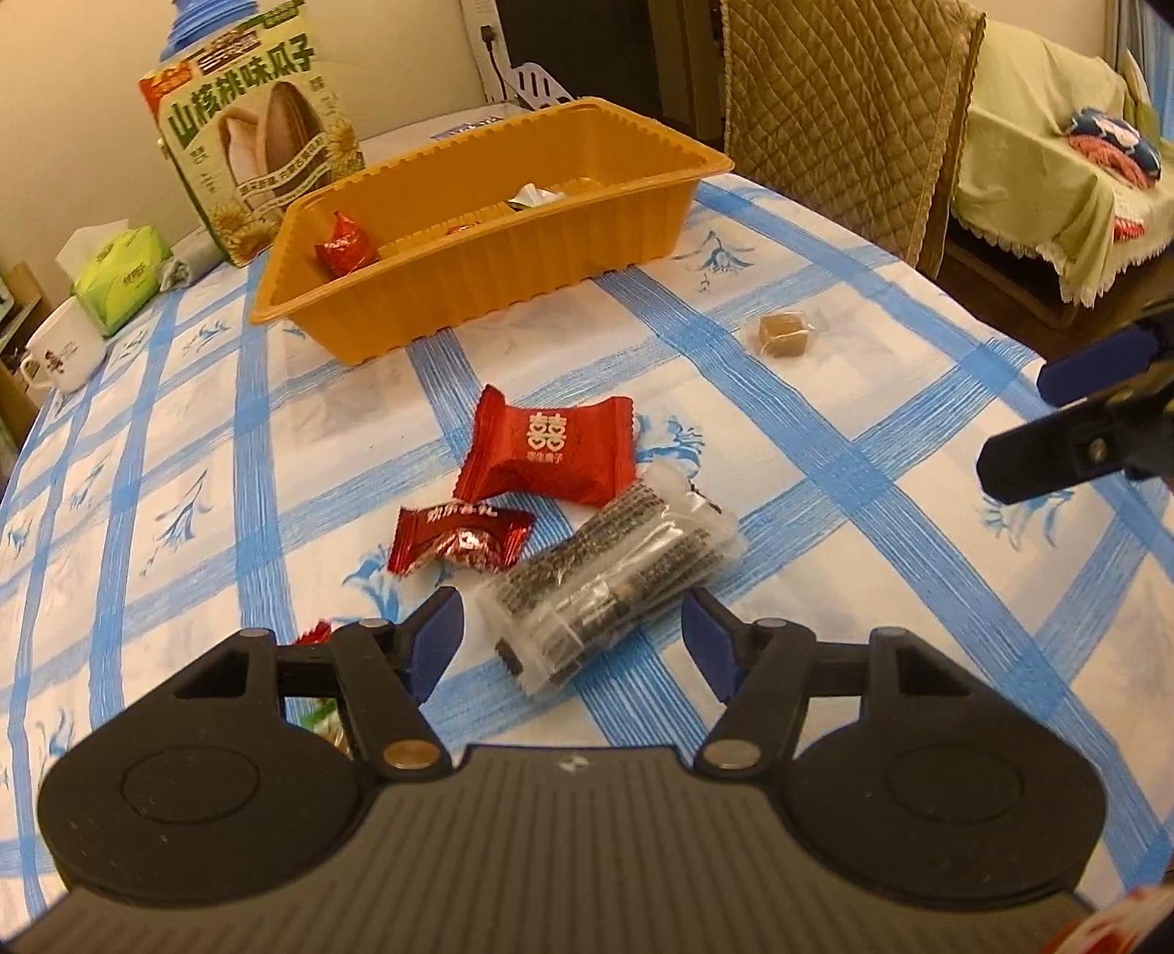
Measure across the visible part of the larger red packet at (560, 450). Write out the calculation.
Actual size ≈ 6.3 cm
Edge pixels: (472, 443), (634, 456)
Apparent size = √((634 − 472)² + (456 − 443)²) = 163 px
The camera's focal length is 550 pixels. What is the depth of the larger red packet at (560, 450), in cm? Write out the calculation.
Depth = focal length × actual size / apparent size = 550 × 6.3 / 163 = 21.3 cm
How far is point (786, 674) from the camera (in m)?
0.078
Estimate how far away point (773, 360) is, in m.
0.246
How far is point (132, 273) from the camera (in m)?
0.479
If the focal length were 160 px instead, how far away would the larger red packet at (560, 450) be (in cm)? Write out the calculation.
Depth = focal length × actual size / apparent size = 160 × 6.3 / 163 = 6.2 cm
